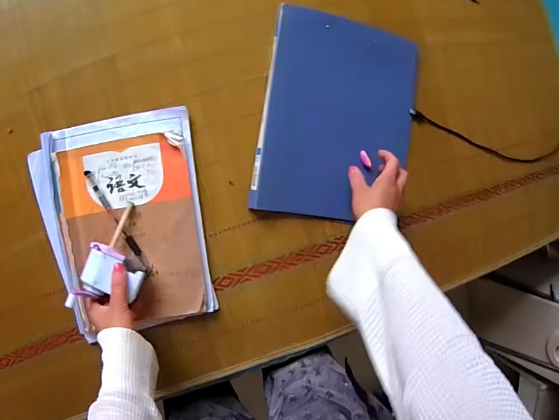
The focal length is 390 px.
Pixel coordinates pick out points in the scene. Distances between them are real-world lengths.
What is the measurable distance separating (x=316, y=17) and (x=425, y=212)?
14.00 inches

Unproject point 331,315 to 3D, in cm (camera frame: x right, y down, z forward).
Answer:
(8.4, 16.4, 59.8)

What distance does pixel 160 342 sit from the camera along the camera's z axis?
1.831ft

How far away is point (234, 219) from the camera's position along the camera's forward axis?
0.557 m

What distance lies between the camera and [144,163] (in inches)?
19.79

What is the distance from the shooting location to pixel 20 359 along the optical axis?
0.483m

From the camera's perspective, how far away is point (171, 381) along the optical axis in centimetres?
56.1

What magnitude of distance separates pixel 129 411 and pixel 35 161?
35.4cm

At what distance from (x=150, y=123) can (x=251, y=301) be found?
0.975 feet

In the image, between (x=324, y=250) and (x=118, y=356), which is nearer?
(x=118, y=356)

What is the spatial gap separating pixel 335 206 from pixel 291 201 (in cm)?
6.7

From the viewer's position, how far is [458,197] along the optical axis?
64.4 centimetres

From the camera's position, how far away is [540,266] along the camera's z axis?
1148 millimetres

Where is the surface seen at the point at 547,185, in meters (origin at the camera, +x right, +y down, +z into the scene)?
(0.581, -0.078, 0.708)

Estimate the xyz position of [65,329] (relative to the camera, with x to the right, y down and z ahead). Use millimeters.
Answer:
(-320, 169, 504)

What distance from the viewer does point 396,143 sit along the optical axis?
58.9 cm

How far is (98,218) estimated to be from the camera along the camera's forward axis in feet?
1.619

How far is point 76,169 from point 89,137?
0.048 metres

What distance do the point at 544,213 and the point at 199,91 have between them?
0.722 m
